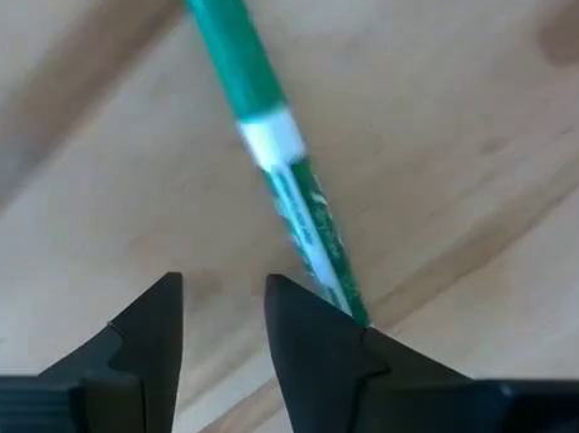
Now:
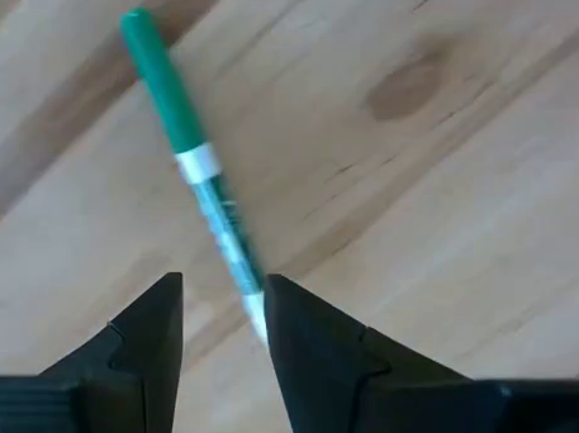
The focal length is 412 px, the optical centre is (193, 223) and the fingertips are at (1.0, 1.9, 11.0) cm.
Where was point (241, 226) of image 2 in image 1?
[334, 236]
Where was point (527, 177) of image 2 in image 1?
out of view
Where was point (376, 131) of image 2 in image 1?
[553, 81]
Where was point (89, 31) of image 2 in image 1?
out of view
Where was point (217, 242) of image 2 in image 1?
[296, 255]
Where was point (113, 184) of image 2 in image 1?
[149, 168]
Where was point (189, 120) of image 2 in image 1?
[258, 71]
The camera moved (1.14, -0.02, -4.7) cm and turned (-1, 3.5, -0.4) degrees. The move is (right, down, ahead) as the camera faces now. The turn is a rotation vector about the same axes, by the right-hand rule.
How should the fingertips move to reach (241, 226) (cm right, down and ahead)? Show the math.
Match in image 1: (334, 236)
Lens distortion: small
Without the rotation = (334, 236) rotated by (1, -3.5, 0.4) degrees = (306, 230)
Disparity in x = 306 - 241 = 65 px
Pixels from centre = 306 - 193 = 113 px
Depth = (focal length · move right - pixels from centre · move ahead) / disparity = (412 · 1.14 - 113 · (-4.7)) / 65 = (469.68 - (-531.1)) / 65 = 1000.78 / 65 = 15.4 cm
Right of the camera = (x - centre x) · depth / focal length = (241 - 193) · 15.4 / 412 = 1.8 cm
Down from the camera = (y - centre y) · depth / focal length = (226 - 223) · 15.4 / 412 = 0.1 cm
Offset = (right, down, depth) - fingertips = (1.8, 0.1, 15.4) - (1.0, 1.9, 11.0) = (0.8, -1.8, 4.4) cm
If I closed now, would that point be between the fingertips? no
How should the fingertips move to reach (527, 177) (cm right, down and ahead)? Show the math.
Match in image 1: out of view, so can't triangulate
Depth by eye ≈ 15.1 cm
Right of the camera ≈ 12.4 cm
Down from the camera ≈ -1.7 cm
Offset = (right, down, depth) - fingertips = (12.4, -1.7, 15.1) - (1.0, 1.9, 11.0) = (11.4, -3.6, 4.1) cm
If I closed now, would that point be between the fingertips? no
